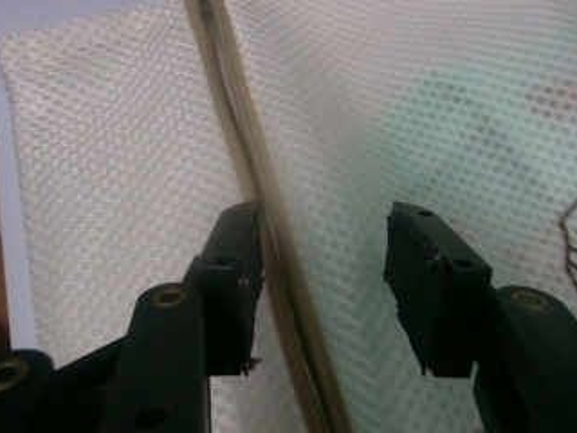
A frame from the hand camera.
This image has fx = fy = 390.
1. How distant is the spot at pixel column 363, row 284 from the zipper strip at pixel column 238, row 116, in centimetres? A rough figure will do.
approx 8 cm
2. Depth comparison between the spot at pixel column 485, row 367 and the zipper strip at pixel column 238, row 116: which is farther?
Probably the zipper strip at pixel column 238, row 116.
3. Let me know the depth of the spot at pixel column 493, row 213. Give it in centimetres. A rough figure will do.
It's 13 cm away.
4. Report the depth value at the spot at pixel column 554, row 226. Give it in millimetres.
Close to 128 mm.
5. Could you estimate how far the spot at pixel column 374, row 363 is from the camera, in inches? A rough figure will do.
Maybe 5 in.
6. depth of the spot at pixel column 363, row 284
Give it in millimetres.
Maybe 121 mm.
